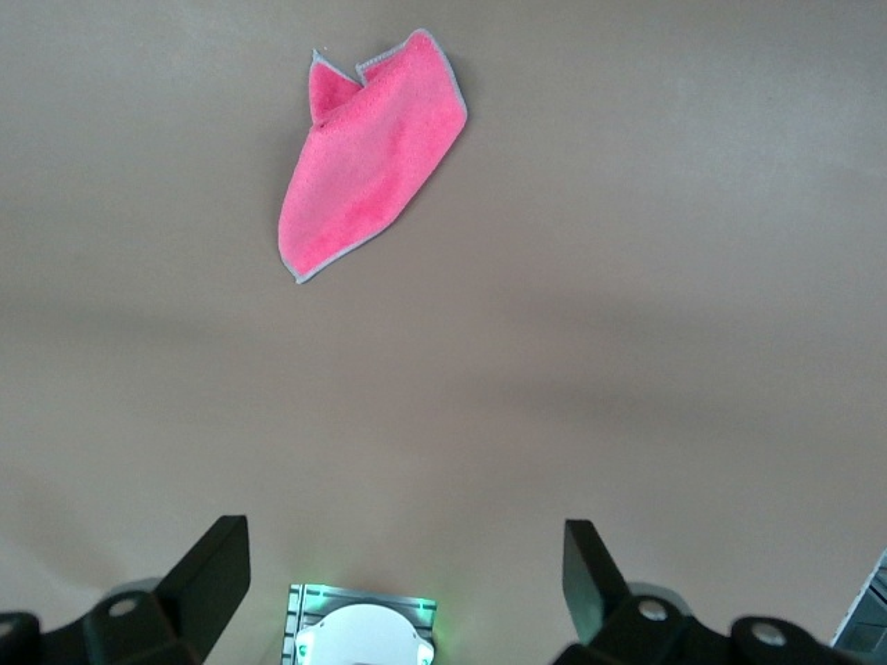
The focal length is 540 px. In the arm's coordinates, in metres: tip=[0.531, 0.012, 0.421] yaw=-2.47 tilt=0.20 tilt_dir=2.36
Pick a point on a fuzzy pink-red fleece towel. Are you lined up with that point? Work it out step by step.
Fuzzy pink-red fleece towel: at (383, 130)
Where the gripper would land: (423, 267)
Error right in the picture ≈ -0.034 m
Error up in the picture ≈ 0.134 m
Picture right, in the arm's axes = (cos(yaw), sin(yaw)) = (cos(-2.47), sin(-2.47)) = (-0.783, -0.622)
Picture up, in the arm's axes = (-sin(yaw), cos(yaw)) = (0.622, -0.783)
Move = error right × picture right + error up × picture up = -0.034 × (-0.783, -0.622) + 0.134 × (0.622, -0.783) = (0.110, -0.084) m
New position = tip + move = (0.531, 0.012) + (0.110, -0.084) = (0.641, -0.072) m
Length of the move = √(0.110² + (-0.084)²) = 0.138 m
Lined up (within 0.02 m)? 0.138 ≥ 0.02, so no
